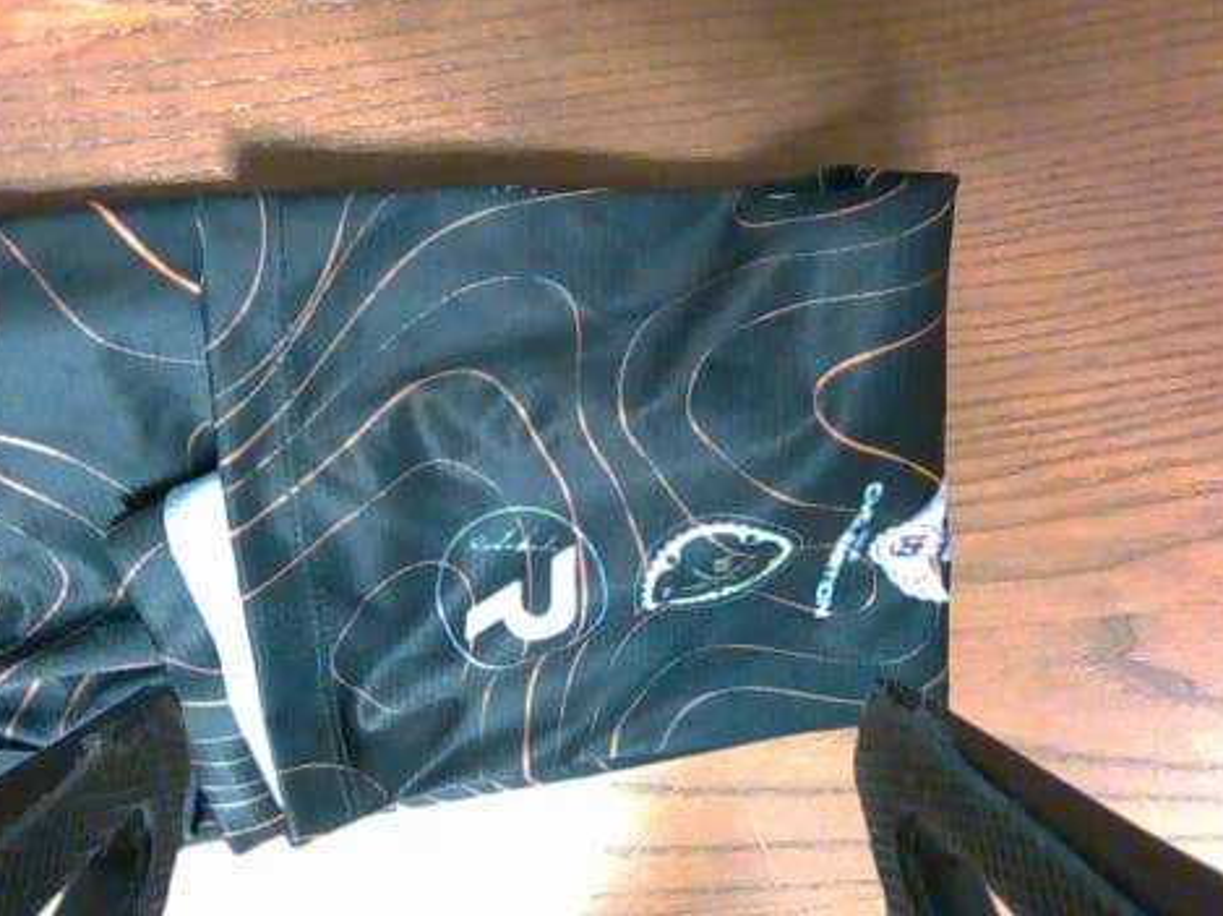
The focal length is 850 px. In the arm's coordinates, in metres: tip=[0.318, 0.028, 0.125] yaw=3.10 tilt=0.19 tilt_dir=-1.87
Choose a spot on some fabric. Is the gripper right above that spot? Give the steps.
Fabric: pixel (556, 408)
Where the gripper would land: (494, 460)
Error right in the picture: about 0.015 m
Error up in the picture: about 0.014 m
Picture right, in the arm's axes = (cos(yaw), sin(yaw)) = (cos(3.10), sin(3.10)) = (-0.999, 0.042)
Picture up, in the arm's axes = (-sin(yaw), cos(yaw)) = (-0.042, -0.999)
Move = error right * picture right + error up * picture up = 0.015 * (-0.999, 0.042) + 0.014 * (-0.042, -0.999) = (-0.016, -0.013) m
Goal = tip + move = (0.318, 0.028) + (-0.016, -0.013) = (0.302, 0.015) m
Length of the move = sqrt((-0.016)^2 + (-0.013)^2) = 0.021 m
Lined up (within 0.02 m)? 0.021 >= 0.02, so no
